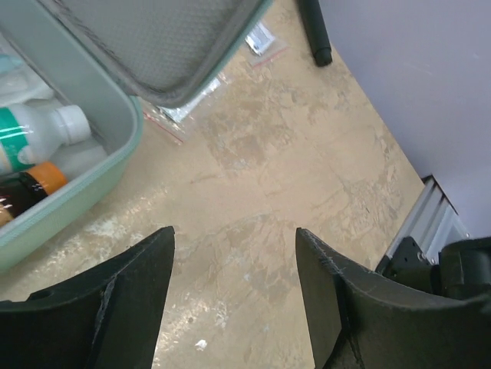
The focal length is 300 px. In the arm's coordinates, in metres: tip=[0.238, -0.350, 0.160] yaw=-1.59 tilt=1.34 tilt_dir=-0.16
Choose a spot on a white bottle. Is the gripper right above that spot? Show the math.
White bottle: at (33, 134)
Where the gripper would land: (154, 278)
Offset right in the picture ≈ -0.110 m
Offset up in the picture ≈ 0.079 m
Picture right, in the arm's axes = (cos(yaw), sin(yaw)) = (cos(-1.59), sin(-1.59)) = (-0.019, -1.000)
Picture up, in the arm's axes = (-sin(yaw), cos(yaw)) = (1.000, -0.019)
Move = offset right × picture right + offset up × picture up = -0.110 × (-0.019, -1.000) + 0.079 × (1.000, -0.019) = (0.081, 0.108) m
Target = tip + move = (0.238, -0.350) + (0.081, 0.108) = (0.319, -0.242) m
Length of the move = √(0.081² + 0.108²) = 0.135 m
Lined up (within 0.02 m)? 0.135 ≥ 0.02, so no
